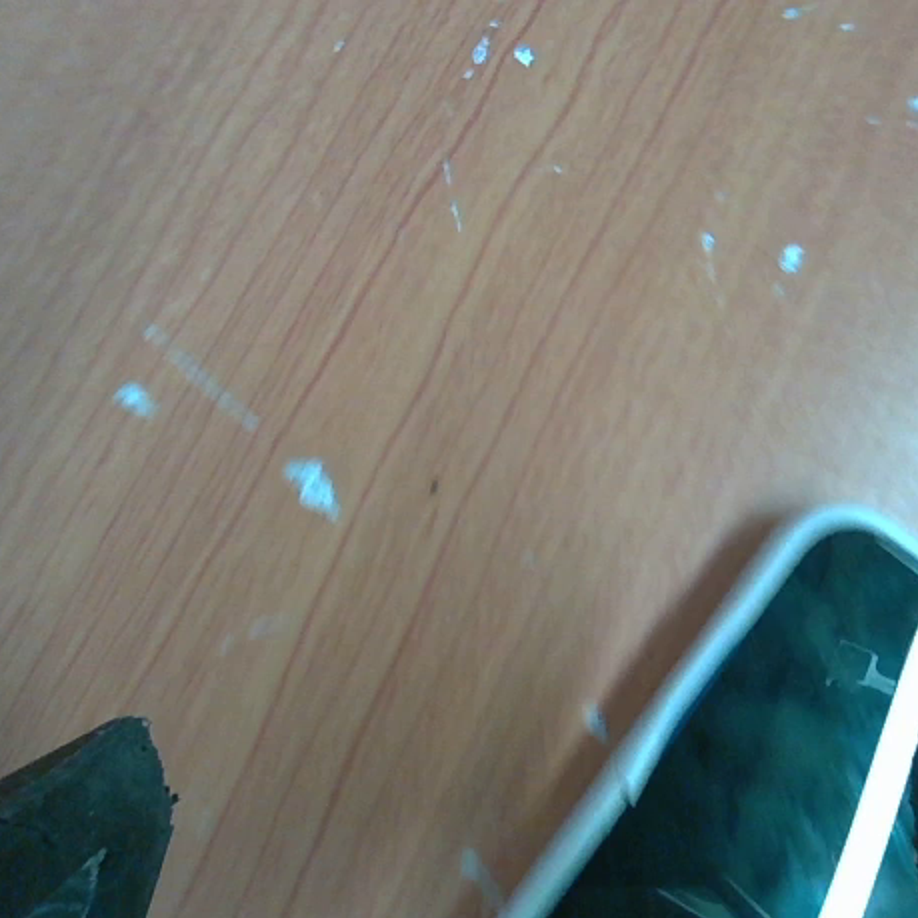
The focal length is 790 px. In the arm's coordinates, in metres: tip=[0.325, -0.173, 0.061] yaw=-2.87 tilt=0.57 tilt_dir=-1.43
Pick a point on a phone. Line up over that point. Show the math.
Phone: pixel (741, 829)
Spot straight below the gripper: (511, 701)
Offset right in the picture ≈ 0.043 m
Offset up in the picture ≈ -0.022 m
Picture right, in the arm's axes = (cos(yaw), sin(yaw)) = (cos(-2.87), sin(-2.87)) = (-0.963, -0.268)
Picture up, in the arm's axes = (-sin(yaw), cos(yaw)) = (0.268, -0.963)
Move = offset right * picture right + offset up * picture up = 0.043 * (-0.963, -0.268) + (-0.022) * (0.268, -0.963) = (-0.047, 0.010) m
Target = tip + move = (0.325, -0.173) + (-0.047, 0.010) = (0.278, -0.163) m
Length of the move = sqrt((-0.047)^2 + 0.010^2) = 0.048 m
Lined up before the move (within 0.02 m)? 0.048 >= 0.02, so no
